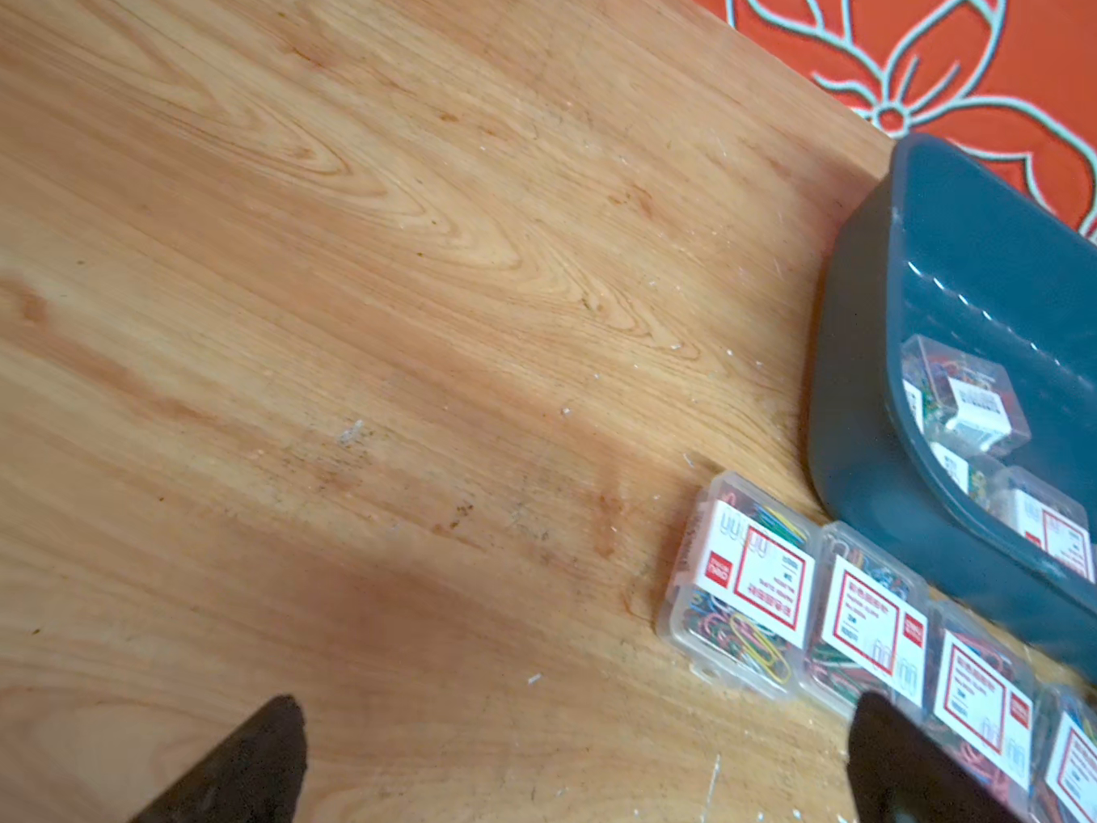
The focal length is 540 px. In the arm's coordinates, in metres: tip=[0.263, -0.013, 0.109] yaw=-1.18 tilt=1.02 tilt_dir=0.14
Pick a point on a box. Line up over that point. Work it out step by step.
Box: pixel (866, 655)
Spot straight below the gripper: (467, 729)
Offset right in the image ≈ 0.145 m
Offset up in the image ≈ 0.023 m
Image right, in the arm's axes = (cos(yaw), sin(yaw)) = (cos(-1.18), sin(-1.18)) = (0.381, -0.925)
Image up, in the arm's axes = (-sin(yaw), cos(yaw)) = (0.925, 0.381)
Move = offset right × image right + offset up × image up = 0.145 × (0.381, -0.925) + 0.023 × (0.925, 0.381) = (0.077, -0.125) m
Target = tip + move = (0.263, -0.013) + (0.077, -0.125) = (0.340, -0.138) m
Length of the move = √(0.077² + (-0.125)²) = 0.147 m
Lined up already (within 0.02 m)? 0.147 ≥ 0.02, so no
